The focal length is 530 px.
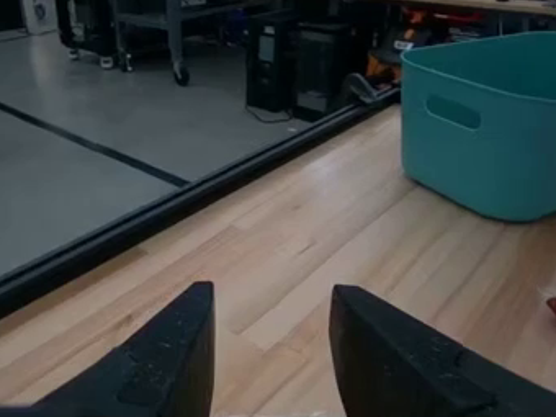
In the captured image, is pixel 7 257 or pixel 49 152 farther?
pixel 49 152

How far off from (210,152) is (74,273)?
229.6 cm

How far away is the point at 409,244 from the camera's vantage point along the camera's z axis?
17.77 inches

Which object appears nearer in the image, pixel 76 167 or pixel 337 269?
pixel 337 269

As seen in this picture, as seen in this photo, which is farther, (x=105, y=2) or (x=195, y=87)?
(x=105, y=2)

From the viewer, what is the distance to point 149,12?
12.802ft

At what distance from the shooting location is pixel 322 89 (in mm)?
2962

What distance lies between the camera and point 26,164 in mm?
2424

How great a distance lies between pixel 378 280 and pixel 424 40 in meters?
2.49

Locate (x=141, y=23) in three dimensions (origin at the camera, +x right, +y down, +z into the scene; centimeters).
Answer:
(-98.1, -132.4, 373.5)

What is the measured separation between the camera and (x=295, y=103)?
3194mm

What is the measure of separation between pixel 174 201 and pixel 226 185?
0.218ft

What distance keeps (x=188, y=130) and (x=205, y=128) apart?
9.5cm

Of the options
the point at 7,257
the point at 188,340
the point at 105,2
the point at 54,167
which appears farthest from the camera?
the point at 105,2

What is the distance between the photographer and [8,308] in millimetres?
337

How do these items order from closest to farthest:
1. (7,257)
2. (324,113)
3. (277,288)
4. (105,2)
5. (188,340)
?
(188,340), (277,288), (7,257), (324,113), (105,2)

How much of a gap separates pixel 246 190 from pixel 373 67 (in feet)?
8.29

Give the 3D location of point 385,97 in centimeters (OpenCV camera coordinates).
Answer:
(14.6, -15.3, 74.9)

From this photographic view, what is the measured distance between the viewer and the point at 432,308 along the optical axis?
1.241ft

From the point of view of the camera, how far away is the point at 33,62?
13.459 feet

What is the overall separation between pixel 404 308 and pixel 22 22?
564.1cm

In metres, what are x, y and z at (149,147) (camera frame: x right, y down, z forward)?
(-0.661, -0.310, 2.679)

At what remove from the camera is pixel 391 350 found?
0.252ft
